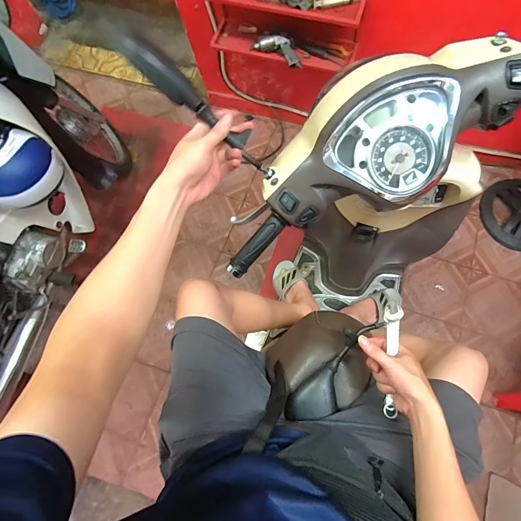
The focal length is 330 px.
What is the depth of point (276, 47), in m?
1.286
